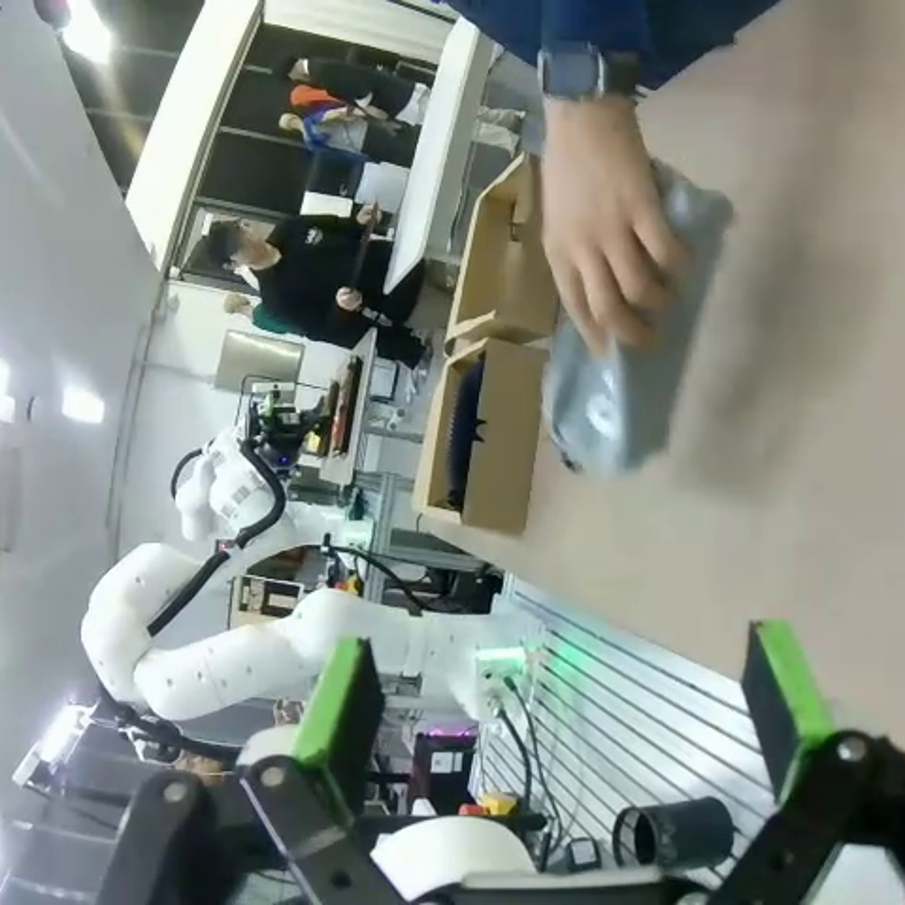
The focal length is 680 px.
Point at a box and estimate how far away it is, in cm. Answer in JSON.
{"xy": [494, 500], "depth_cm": 84.9}
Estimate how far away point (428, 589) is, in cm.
287.7
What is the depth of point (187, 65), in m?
4.97
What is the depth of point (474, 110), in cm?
197.7
